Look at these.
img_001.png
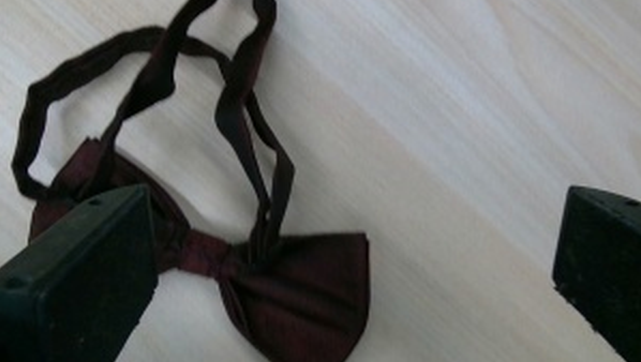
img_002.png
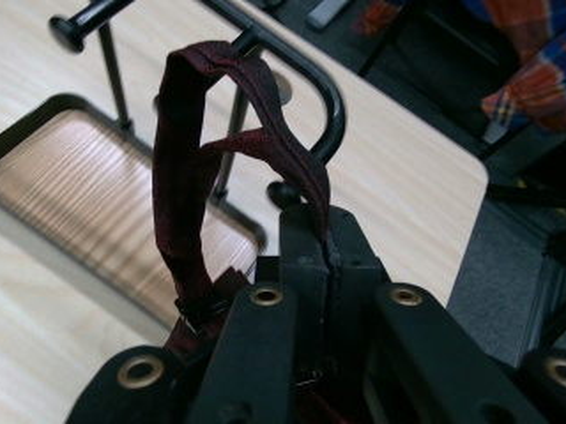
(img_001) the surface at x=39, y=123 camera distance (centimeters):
16.8
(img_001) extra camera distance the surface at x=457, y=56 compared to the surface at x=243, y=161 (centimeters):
2.5
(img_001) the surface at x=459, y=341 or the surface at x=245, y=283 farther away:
surface at x=459, y=341
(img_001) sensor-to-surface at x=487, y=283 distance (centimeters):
18.4
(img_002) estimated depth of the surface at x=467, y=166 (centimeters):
42.3
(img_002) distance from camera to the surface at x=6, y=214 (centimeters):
27.4
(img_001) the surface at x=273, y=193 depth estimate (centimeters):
16.4
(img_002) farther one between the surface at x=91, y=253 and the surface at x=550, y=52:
surface at x=550, y=52
